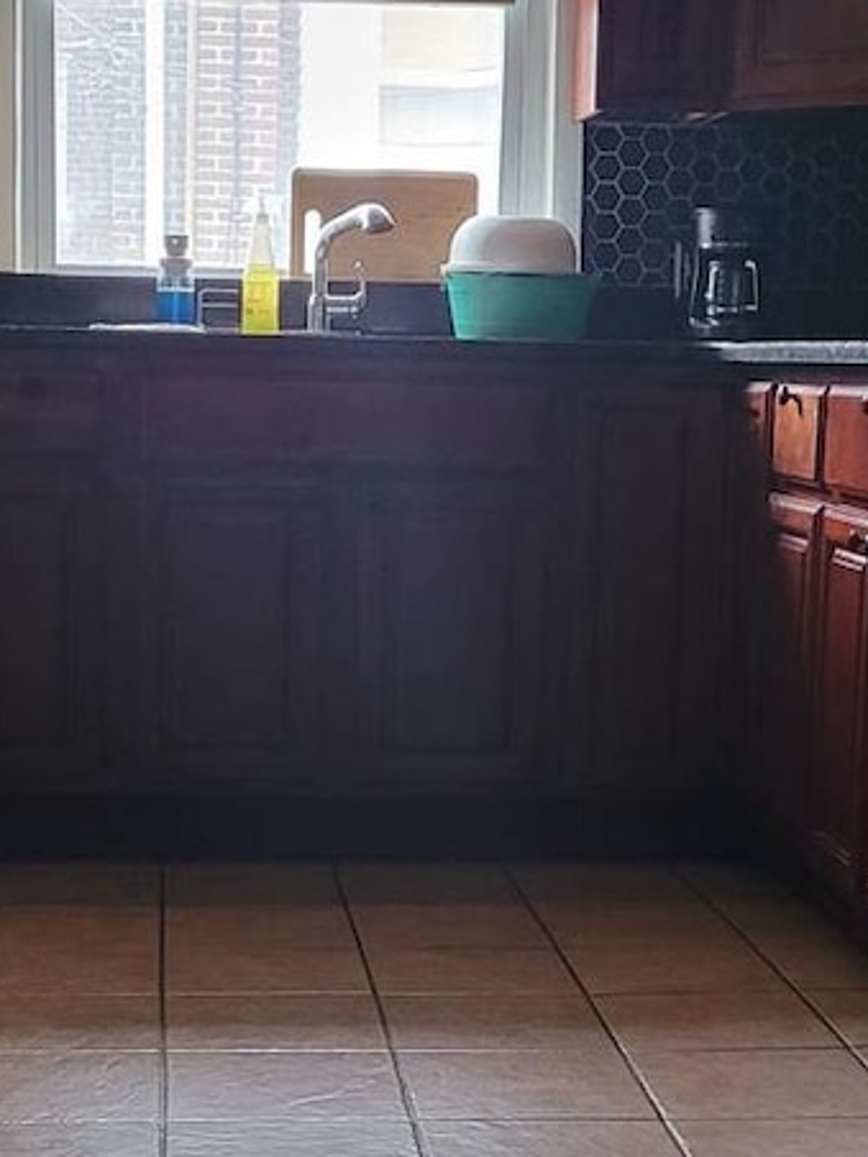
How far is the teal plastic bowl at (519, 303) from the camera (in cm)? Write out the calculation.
Endpoints: (445, 303), (594, 303)
Actual size ≈ 25.7 cm
Size in pixels = 594 - 445 = 149 px
Focal length ≈ 2690 px
Depth = focal length × actual size / size in pixels = 2690 × 25.7 / 149 = 464.0 cm
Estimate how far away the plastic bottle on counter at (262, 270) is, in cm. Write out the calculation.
Endpoints: (261, 204), (260, 335)
Actual size ≈ 22.7 cm
Size in pixels = √((261 - 260)² + (335 - 204)²) = 131 px
Depth = focal length × actual size / size in pixels = 2690 × 22.7 / 131 = 466.1 cm
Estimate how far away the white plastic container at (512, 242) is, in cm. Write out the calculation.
Endpoints: (450, 243), (577, 248)
Actual size ≈ 22.2 cm
Size in pixels = √((577 - 450)² + (248 - 243)²) = 127 px
Depth = focal length × actual size / size in pixels = 2690 × 22.2 / 127 = 470.2 cm
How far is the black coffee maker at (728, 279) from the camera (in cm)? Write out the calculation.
Endpoints: (715, 204), (715, 338)
Actual size ≈ 24.1 cm
Size in pixels = 338 - 204 = 134 px
Depth = focal length × actual size / size in pixels = 2690 × 24.1 / 134 = 483.8 cm
